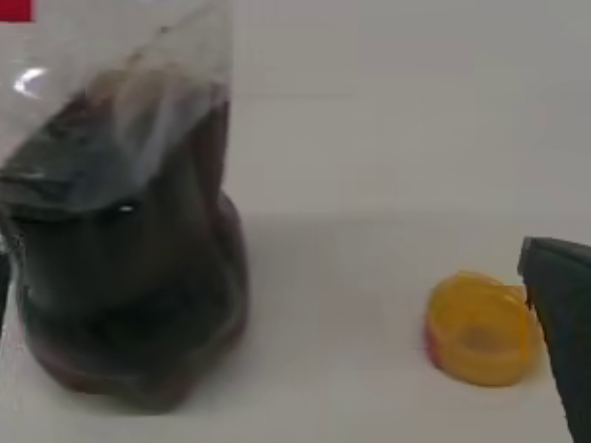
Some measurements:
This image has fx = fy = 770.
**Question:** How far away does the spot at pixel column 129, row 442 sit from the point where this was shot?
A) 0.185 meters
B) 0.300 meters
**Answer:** A) 0.185 meters

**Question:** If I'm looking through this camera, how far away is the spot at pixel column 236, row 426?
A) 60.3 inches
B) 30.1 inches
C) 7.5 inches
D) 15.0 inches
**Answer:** C) 7.5 inches

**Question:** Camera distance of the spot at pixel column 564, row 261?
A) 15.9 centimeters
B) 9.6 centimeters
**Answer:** B) 9.6 centimeters

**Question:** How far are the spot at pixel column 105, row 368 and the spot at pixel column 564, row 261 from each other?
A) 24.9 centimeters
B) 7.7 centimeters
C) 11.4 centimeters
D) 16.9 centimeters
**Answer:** C) 11.4 centimeters

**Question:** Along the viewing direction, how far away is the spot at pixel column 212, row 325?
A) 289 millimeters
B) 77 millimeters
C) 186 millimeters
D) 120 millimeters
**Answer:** C) 186 millimeters

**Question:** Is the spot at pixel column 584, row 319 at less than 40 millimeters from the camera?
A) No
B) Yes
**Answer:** A) No

